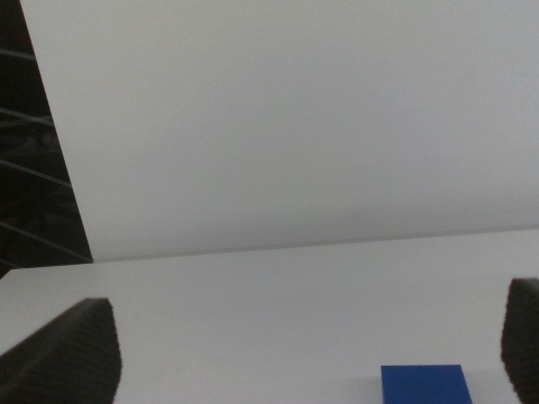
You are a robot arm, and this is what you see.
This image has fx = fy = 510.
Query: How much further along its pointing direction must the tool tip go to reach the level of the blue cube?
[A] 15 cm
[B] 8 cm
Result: A
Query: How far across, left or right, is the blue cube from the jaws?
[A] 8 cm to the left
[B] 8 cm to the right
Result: B
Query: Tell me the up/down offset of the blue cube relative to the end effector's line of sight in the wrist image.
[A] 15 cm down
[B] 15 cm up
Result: A
